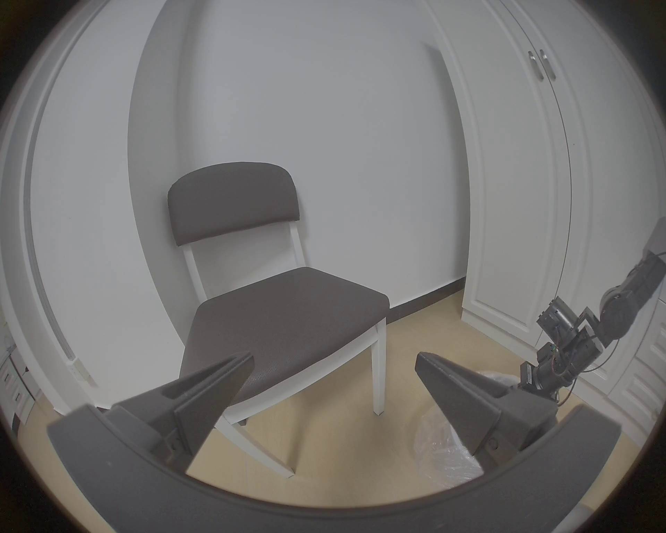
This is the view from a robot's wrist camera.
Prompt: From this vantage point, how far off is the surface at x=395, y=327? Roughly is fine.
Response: 0.88 meters

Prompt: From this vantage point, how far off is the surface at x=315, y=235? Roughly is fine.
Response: 0.67 meters

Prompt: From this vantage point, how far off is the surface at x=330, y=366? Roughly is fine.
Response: 0.29 meters

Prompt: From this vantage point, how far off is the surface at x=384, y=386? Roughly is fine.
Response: 0.42 meters

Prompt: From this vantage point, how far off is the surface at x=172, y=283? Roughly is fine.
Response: 0.36 meters

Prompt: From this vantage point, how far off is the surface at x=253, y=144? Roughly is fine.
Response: 0.50 meters

